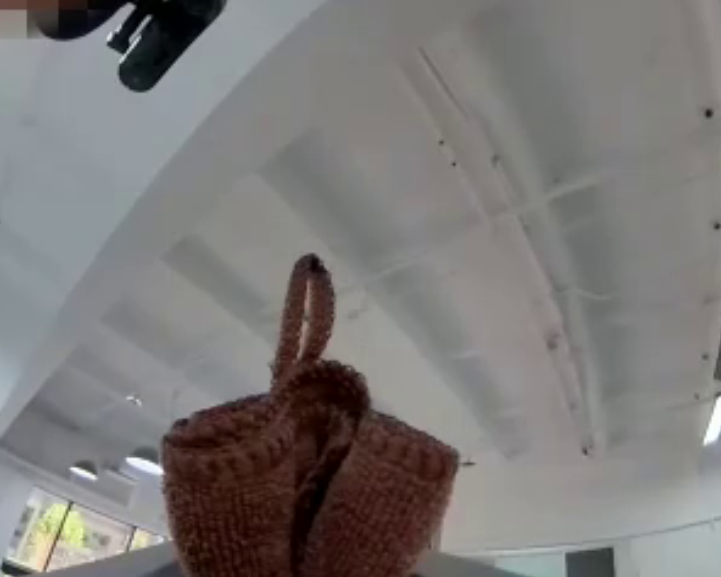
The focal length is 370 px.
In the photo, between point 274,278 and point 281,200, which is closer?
point 281,200

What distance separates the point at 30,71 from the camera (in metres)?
2.17

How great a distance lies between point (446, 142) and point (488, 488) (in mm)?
6001

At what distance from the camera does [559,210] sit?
265.8cm

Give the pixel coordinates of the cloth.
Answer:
[308, 529]

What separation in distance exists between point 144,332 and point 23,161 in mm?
2498

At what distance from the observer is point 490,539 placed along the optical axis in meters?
5.52

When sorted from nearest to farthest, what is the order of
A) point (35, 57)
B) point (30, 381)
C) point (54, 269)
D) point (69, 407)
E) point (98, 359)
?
point (35, 57)
point (30, 381)
point (54, 269)
point (98, 359)
point (69, 407)

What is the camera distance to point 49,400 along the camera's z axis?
5.50 m

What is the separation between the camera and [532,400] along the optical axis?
4495 millimetres

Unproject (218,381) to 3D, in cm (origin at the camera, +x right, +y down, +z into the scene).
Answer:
(-199.7, 128.9, 480.0)

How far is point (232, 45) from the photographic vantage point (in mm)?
2193

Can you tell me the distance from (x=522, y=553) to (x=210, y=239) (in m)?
6.95

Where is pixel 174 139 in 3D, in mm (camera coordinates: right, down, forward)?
(-1437, -1255, 2683)

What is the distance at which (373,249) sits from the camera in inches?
126.48

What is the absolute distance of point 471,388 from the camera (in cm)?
441.8

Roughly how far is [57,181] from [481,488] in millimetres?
7719

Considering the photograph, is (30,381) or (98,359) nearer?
(30,381)
